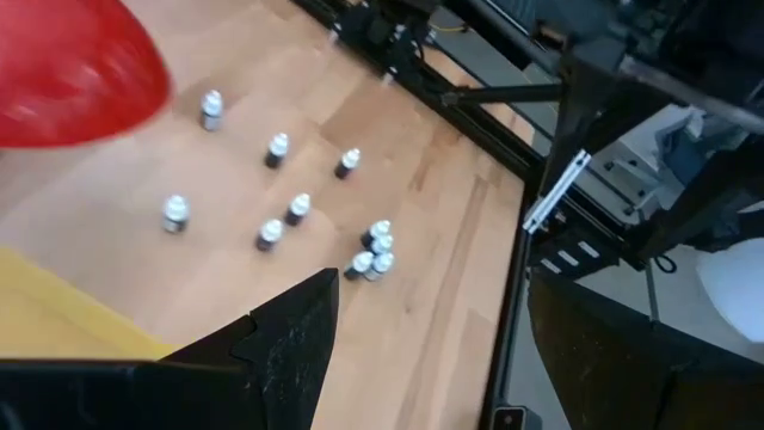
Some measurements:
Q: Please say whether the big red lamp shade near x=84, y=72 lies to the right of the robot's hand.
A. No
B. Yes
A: A. No
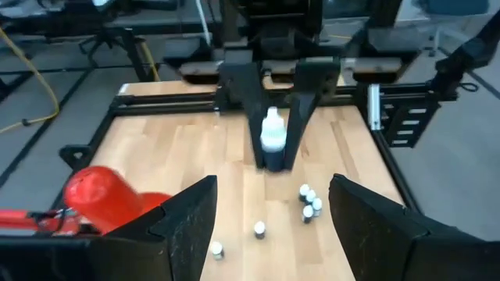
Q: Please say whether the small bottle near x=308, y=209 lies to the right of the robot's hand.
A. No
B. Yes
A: B. Yes
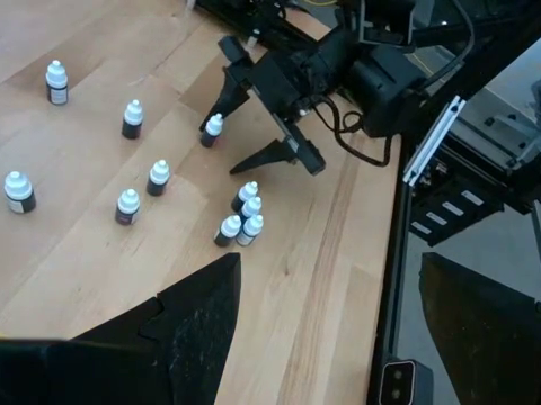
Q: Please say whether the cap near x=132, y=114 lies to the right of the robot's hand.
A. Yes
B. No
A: B. No
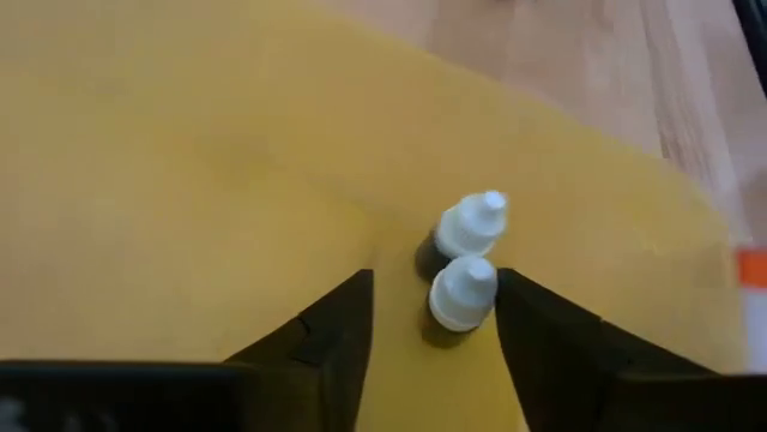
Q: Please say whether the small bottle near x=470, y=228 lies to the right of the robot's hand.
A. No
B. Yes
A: B. Yes
